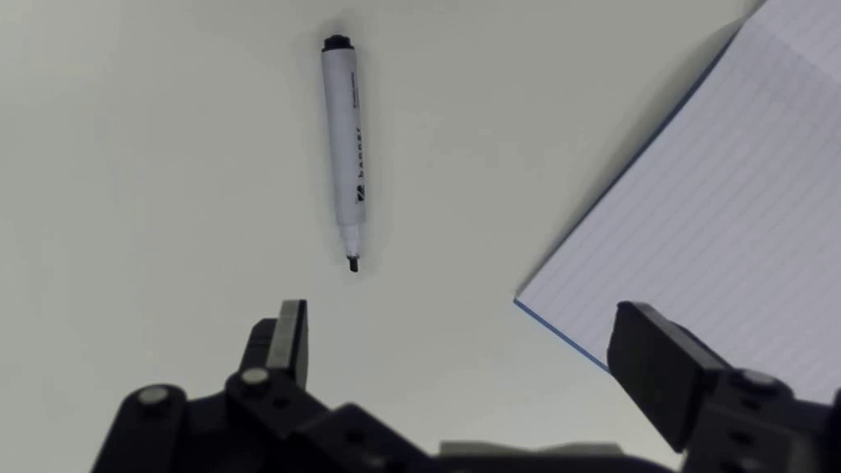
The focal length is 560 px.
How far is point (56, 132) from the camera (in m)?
0.318
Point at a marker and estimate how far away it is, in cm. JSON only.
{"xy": [338, 51], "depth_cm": 27.6}
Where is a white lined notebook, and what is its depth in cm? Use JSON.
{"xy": [726, 235], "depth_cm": 28.2}
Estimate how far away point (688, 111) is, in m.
0.273
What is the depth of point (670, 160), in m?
0.278
